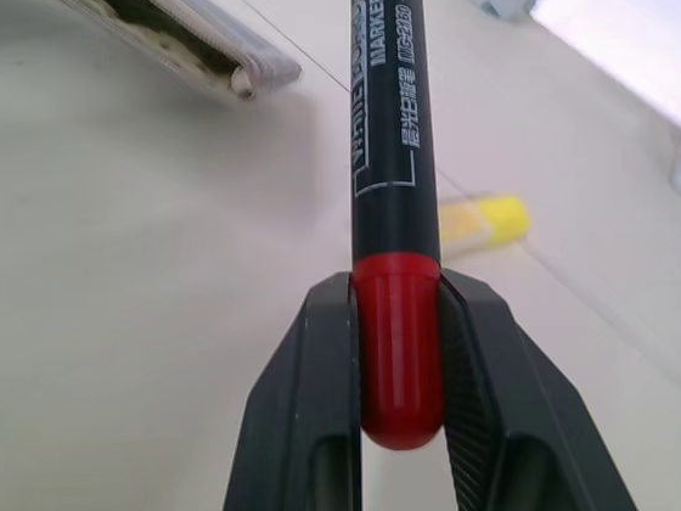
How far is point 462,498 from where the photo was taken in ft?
0.234

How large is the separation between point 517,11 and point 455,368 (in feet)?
1.785

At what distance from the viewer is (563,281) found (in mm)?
246

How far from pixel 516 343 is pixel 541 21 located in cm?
57.7

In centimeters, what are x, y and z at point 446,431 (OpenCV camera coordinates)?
(1.8, 2.9, 8.0)

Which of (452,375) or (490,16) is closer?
(452,375)

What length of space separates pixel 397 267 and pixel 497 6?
0.507m

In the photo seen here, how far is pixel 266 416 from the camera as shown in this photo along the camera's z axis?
0.205ft

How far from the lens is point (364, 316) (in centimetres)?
8.7

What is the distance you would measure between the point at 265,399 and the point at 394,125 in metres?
0.062

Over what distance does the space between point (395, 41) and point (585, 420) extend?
8.3cm

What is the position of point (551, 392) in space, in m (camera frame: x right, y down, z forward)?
(0.028, 0.018, 0.064)

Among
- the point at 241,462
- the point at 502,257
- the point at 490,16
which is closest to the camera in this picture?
the point at 241,462

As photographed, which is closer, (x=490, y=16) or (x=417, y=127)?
(x=417, y=127)

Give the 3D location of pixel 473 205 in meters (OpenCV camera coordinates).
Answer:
(0.066, -0.025, 0.236)

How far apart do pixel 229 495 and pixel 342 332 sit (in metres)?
0.026

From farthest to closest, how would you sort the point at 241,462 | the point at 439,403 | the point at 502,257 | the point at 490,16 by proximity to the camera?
the point at 490,16, the point at 502,257, the point at 439,403, the point at 241,462

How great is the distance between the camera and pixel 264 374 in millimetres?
68

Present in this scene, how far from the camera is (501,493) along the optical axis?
0.207 ft

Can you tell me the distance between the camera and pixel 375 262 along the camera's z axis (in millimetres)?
90

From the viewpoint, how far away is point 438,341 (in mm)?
84

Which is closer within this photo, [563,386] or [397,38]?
[563,386]

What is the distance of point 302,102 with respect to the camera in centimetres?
24.3
